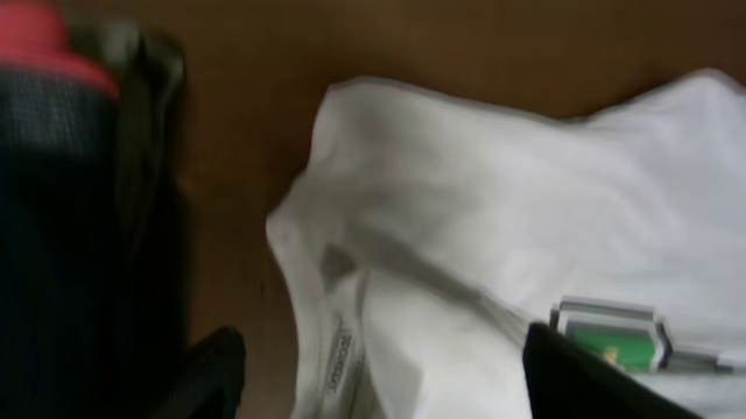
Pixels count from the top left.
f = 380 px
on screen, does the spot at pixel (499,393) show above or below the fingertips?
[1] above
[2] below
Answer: [2]
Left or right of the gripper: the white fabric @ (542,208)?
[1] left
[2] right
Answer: [2]
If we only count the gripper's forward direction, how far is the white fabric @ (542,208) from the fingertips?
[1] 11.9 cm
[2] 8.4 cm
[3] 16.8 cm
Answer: [3]
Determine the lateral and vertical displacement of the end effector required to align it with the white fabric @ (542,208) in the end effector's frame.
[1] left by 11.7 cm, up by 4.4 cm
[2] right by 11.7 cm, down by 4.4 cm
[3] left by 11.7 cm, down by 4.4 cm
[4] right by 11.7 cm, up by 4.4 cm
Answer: [2]
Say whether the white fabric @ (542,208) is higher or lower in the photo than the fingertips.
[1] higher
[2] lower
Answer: [1]
